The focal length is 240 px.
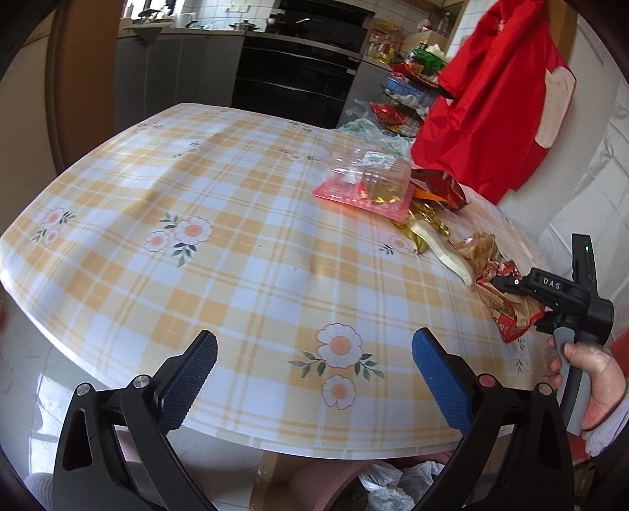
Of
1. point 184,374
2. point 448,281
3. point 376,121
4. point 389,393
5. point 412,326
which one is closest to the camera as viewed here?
point 184,374

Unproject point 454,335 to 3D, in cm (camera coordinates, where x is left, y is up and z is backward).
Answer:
(-15.2, -8.0, -22.0)

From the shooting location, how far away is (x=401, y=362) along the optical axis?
0.610ft

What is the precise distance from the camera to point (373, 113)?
1219mm

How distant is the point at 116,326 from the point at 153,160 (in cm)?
25.7

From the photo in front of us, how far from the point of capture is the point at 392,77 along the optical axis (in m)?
1.005

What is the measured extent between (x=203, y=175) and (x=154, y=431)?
11.84 inches

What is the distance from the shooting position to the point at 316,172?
0.354 metres

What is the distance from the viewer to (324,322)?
0.193 meters

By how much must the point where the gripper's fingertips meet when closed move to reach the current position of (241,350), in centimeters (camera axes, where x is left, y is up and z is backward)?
(5.0, -2.9, -2.8)

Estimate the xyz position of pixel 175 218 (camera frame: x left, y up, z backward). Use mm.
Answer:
(141, 44, -219)

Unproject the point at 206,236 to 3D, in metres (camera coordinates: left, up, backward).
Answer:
(0.102, 0.023, -0.215)

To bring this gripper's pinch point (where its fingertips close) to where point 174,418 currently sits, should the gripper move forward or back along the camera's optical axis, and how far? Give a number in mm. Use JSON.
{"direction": "back", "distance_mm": 70}

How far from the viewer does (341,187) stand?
0.303m

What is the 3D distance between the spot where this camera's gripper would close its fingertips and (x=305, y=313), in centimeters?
6.4

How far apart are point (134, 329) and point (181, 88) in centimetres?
189.5

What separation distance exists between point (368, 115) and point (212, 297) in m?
1.422

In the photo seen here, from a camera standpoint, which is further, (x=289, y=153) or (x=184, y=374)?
(x=289, y=153)

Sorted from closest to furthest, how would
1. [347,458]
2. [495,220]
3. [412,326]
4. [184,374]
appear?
[184,374], [347,458], [412,326], [495,220]

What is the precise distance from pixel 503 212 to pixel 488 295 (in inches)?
21.03

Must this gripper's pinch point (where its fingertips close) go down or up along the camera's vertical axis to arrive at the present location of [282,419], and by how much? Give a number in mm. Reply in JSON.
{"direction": "down", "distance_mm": 70}

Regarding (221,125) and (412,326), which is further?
(221,125)

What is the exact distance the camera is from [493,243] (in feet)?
0.888

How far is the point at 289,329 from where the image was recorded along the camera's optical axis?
0.593 ft

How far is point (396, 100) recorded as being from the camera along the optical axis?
1.054 meters

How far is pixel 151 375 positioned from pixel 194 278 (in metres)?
0.088

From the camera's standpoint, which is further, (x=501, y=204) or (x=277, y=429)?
(x=501, y=204)
